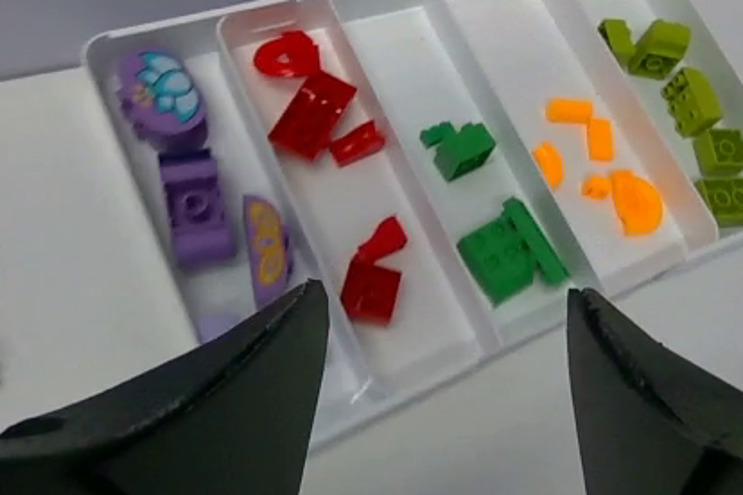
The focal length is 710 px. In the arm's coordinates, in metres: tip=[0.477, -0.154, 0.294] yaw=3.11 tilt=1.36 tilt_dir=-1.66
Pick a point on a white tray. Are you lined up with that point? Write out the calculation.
White tray: pixel (465, 43)
Going straight down, the gripper lands at: (328, 463)
Offset right in the image ≈ 0.065 m
Offset up in the image ≈ 0.290 m
Image right, in the arm's axes = (cos(yaw), sin(yaw)) = (cos(3.11), sin(3.11)) = (-1.000, 0.032)
Image up, in the arm's axes = (-sin(yaw), cos(yaw)) = (-0.032, -1.000)
Move = offset right * image right + offset up * image up = 0.065 * (-1.000, 0.032) + 0.290 * (-0.032, -1.000) = (-0.074, -0.288) m
Target = tip + move = (0.477, -0.154) + (-0.074, -0.288) = (0.403, -0.442) m
Length of the move = sqrt((-0.074)^2 + (-0.288)^2) = 0.297 m
Lined up (within 0.02 m)? 0.297 >= 0.02, so no
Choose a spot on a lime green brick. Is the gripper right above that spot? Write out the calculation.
Lime green brick: pixel (720, 147)
Going straight down, the gripper lands at: (328, 463)
Offset right in the image ≈ 0.270 m
Offset up in the image ≈ 0.241 m
Image right, in the arm's axes = (cos(yaw), sin(yaw)) = (cos(3.11), sin(3.11)) = (-1.000, 0.032)
Image up, in the arm's axes = (-sin(yaw), cos(yaw)) = (-0.032, -1.000)
Move = offset right * image right + offset up * image up = 0.270 * (-1.000, 0.032) + 0.241 * (-0.032, -1.000) = (-0.278, -0.232) m
Target = tip + move = (0.477, -0.154) + (-0.278, -0.232) = (0.199, -0.386) m
Length of the move = sqrt((-0.278)^2 + (-0.232)^2) = 0.362 m
Lined up (within 0.02 m)? 0.362 >= 0.02, so no
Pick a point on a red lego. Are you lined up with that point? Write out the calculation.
Red lego: pixel (314, 112)
Going straight down, the gripper lands at: (328, 463)
Offset right in the image ≈ -0.034 m
Offset up in the image ≈ 0.210 m
Image right, in the arm's axes = (cos(yaw), sin(yaw)) = (cos(3.11), sin(3.11)) = (-1.000, 0.032)
Image up, in the arm's axes = (-sin(yaw), cos(yaw)) = (-0.032, -1.000)
Move = offset right * image right + offset up * image up = -0.034 * (-1.000, 0.032) + 0.210 * (-0.032, -1.000) = (0.027, -0.211) m
Target = tip + move = (0.477, -0.154) + (0.027, -0.211) = (0.504, -0.365) m
Length of the move = sqrt(0.027^2 + (-0.211)^2) = 0.213 m
Lined up (within 0.02 m)? 0.213 >= 0.02, so no
